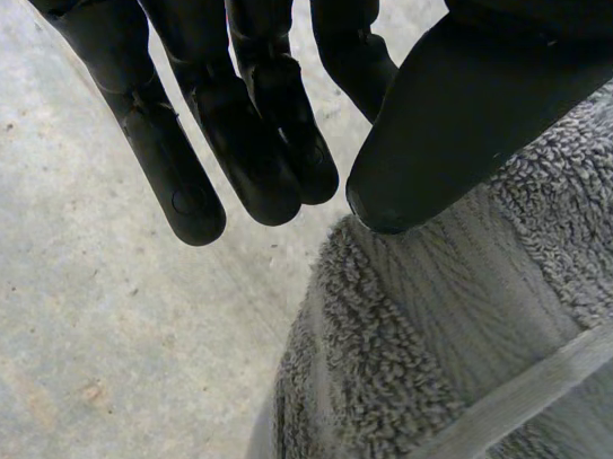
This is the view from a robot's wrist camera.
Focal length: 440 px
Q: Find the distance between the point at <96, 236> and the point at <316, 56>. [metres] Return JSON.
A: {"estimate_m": 0.517}
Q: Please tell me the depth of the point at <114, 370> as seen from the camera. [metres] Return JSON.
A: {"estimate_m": 0.606}
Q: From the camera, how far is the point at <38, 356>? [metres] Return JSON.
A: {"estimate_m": 0.584}
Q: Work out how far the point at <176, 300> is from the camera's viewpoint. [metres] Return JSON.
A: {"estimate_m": 0.655}
